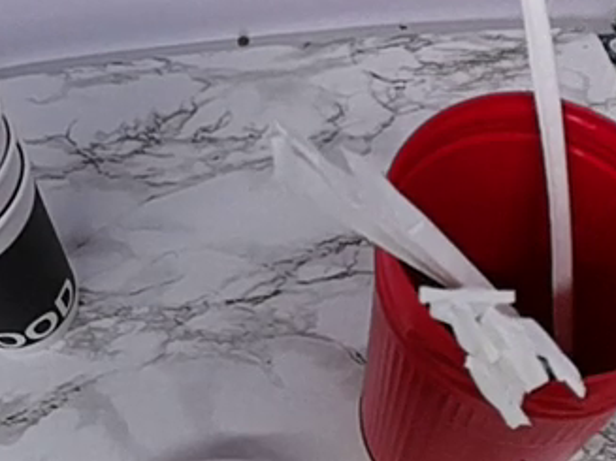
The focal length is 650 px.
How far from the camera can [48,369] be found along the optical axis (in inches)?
12.88

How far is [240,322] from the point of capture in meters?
0.342

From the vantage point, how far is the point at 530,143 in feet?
0.739

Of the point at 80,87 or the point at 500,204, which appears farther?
the point at 80,87

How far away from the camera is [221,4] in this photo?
1.608ft

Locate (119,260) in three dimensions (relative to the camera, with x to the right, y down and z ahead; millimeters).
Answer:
(-110, 18, 370)

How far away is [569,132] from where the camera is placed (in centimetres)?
21.5

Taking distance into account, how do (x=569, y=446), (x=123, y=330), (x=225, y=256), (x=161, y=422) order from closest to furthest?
(x=569, y=446), (x=161, y=422), (x=123, y=330), (x=225, y=256)

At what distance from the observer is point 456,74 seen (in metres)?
0.452

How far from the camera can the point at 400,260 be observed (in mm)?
177

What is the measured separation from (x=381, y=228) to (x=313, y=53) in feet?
1.137

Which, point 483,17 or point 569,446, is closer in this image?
point 569,446

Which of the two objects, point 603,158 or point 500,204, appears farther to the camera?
point 500,204

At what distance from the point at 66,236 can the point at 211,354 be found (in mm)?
128

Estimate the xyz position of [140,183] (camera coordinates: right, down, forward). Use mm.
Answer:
(-107, -30, 406)

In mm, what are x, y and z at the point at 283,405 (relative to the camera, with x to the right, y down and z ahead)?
(-11, 86, 313)

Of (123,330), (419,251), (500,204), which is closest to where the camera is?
(419,251)

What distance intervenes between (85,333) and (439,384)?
22.8 centimetres

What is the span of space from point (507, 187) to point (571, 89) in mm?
245

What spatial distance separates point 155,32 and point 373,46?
17.9 cm

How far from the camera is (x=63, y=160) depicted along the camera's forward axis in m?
0.423

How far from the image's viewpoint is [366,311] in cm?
34.3

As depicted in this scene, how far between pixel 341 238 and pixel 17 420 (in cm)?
20.5
